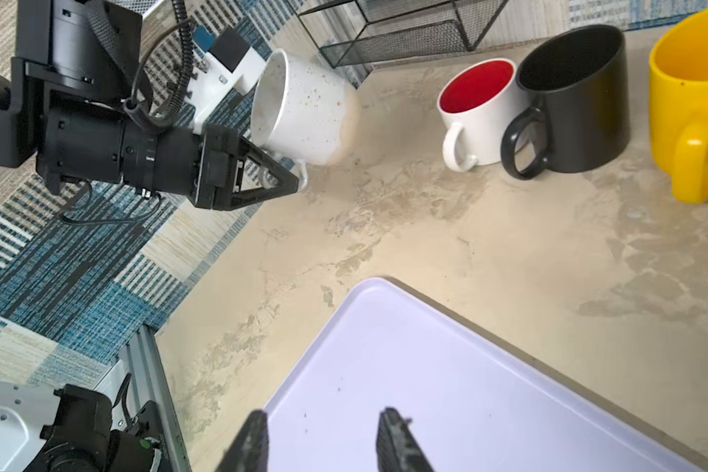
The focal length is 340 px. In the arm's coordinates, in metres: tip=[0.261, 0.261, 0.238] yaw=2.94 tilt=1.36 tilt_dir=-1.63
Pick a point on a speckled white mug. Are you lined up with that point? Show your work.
Speckled white mug: at (304, 110)
Spot straight below the gripper: below the picture
Error right in the picture ~ -0.023 m
Error up in the picture ~ 0.264 m
Picture right, in the arm's axes = (cos(yaw), sin(yaw)) = (cos(2.94), sin(2.94)) = (-0.980, 0.200)
Picture up, in the arm's axes = (-sin(yaw), cos(yaw)) = (-0.200, -0.980)
Move = error right * picture right + error up * picture up = -0.023 * (-0.980, 0.200) + 0.264 * (-0.200, -0.980) = (-0.030, -0.263) m
Goal = tip + move = (0.261, 0.261) + (-0.030, -0.263) = (0.231, -0.002) m
Distance to move = sqrt((-0.030)**2 + (-0.263)**2) = 0.265 m
Lined up (within 0.02 m)? 0.265 >= 0.02, so no
